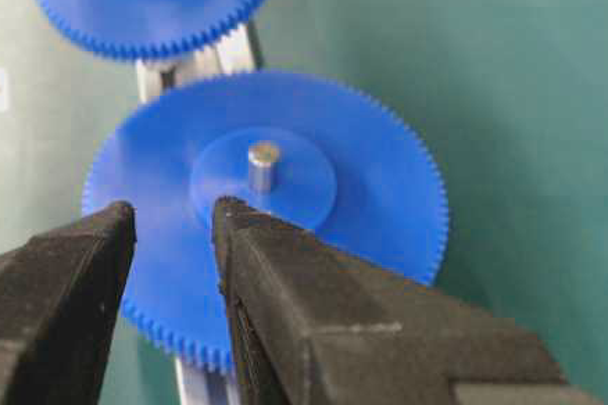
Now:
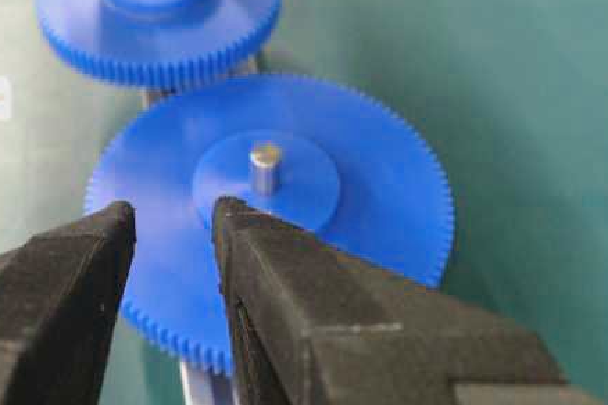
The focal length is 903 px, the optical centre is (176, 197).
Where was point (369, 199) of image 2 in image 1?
[366, 199]
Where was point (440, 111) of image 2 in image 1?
[437, 111]
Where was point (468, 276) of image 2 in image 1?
[462, 276]
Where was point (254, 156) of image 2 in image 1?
[252, 154]
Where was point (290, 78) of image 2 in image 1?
[289, 76]
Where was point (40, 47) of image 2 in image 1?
[38, 37]
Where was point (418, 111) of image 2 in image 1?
[415, 110]
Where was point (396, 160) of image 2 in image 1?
[393, 160]
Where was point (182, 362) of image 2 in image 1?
[177, 360]
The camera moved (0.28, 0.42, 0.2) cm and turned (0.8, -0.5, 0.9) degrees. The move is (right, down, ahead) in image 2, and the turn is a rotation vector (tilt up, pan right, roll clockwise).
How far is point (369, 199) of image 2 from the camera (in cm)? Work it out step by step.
In image 1: (366, 199)
Lens distortion: small
Without the rotation = (366, 199) rotated by (-0.8, 0.5, -0.9) degrees = (374, 209)
Disparity in y = 209 - 199 = 10 px
Pixels from centre = 209 - 197 = 12 px
Depth = (focal length × move down - pixels from centre × move ahead) / disparity = (903 × 0.42 - 12 × 0.2) / 10 = (379.26 - 2.4) / 10 = 376.86 / 10 = 37.7 cm
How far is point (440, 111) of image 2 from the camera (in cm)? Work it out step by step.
In image 1: (437, 111)
Lens distortion: small
Without the rotation = (437, 111) rotated by (-0.8, 0.5, -0.9) degrees = (444, 119)
Disparity in y = 119 - 111 = 8 px, too small to triangulate
Depth ≈ 46.4 cm
